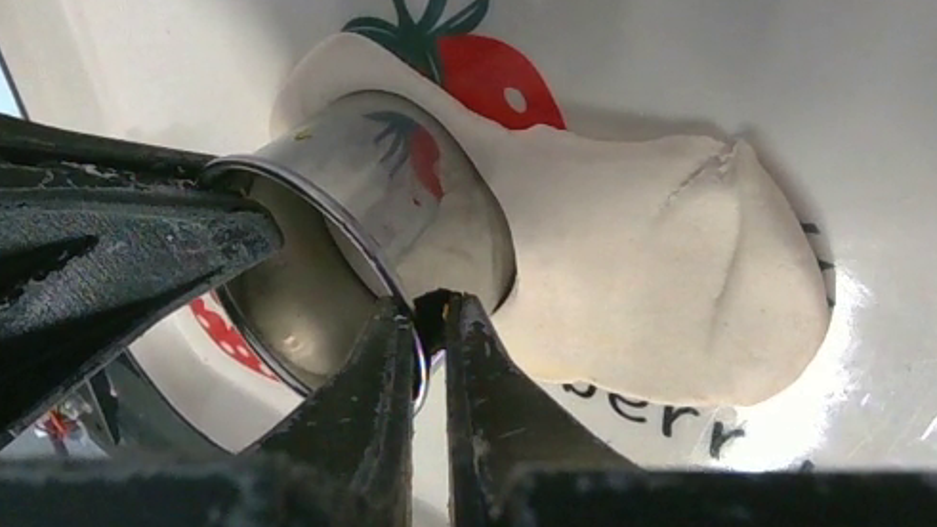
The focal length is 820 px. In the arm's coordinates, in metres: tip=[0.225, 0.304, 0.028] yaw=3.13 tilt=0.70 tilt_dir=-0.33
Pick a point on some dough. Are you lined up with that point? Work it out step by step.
Dough: pixel (668, 306)
Where the gripper would land if it went straight down: (501, 248)
Error right in the picture: about 0.036 m
Error up in the picture: about 0.008 m (measured parallel to the ground, though from here the point appears below the landing spot)
Picture right, in the arm's axes = (cos(yaw), sin(yaw)) = (cos(3.13), sin(3.13)) = (-1.000, 0.012)
Picture up, in the arm's axes = (-sin(yaw), cos(yaw)) = (-0.012, -1.000)
Move = error right * picture right + error up * picture up = 0.036 * (-1.000, 0.012) + 0.008 * (-0.012, -1.000) = (-0.036, -0.008) m
Goal = tip + move = (0.225, 0.304) + (-0.036, -0.008) = (0.189, 0.296) m
Distance to move = sqrt((-0.036)^2 + (-0.008)^2) = 0.037 m
Lined up (within 0.02 m)? 0.037 >= 0.02, so no
